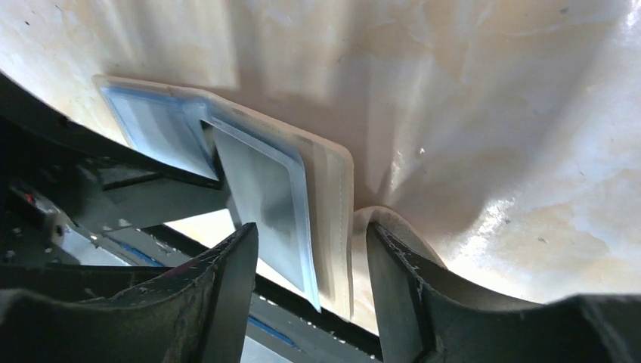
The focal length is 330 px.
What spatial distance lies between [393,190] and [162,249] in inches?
11.05

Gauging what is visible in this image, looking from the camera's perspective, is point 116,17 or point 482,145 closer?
point 482,145

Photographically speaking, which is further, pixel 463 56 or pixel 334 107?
pixel 334 107

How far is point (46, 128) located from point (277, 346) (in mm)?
297

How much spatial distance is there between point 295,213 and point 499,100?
3.66 inches

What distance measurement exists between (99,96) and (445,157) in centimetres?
19.7

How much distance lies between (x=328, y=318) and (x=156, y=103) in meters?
0.199

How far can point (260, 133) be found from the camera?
5.39 inches

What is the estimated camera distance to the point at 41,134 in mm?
118

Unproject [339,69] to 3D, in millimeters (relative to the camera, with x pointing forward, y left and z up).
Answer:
(107, -6, 37)

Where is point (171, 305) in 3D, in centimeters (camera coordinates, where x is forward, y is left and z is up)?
(6.1, 2.8, -2.3)

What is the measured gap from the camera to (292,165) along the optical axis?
136mm

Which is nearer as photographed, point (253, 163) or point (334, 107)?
point (334, 107)

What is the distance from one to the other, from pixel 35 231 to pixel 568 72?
0.651 feet

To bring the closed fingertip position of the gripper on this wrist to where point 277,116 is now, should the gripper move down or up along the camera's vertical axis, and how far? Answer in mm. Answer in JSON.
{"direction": "up", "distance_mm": 48}

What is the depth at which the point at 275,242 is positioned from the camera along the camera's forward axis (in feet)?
0.568

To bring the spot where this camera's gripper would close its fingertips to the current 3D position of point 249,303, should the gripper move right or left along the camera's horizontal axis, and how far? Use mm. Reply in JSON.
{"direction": "left", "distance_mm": 24}

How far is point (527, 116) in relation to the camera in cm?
8.9

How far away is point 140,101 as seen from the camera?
0.163m

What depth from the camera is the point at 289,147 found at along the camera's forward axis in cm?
13.3

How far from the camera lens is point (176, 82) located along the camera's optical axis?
0.493ft

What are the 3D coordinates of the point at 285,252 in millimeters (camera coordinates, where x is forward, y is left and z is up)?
(173, 19, -36)

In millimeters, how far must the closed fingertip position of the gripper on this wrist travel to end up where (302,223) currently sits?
5

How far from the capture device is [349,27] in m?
0.097

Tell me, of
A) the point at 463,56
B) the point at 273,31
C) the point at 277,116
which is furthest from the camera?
the point at 277,116

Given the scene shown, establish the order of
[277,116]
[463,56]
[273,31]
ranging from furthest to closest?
[277,116] > [273,31] > [463,56]

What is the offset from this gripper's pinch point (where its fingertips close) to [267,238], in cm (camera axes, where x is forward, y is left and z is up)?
(2.7, 2.5, -0.9)
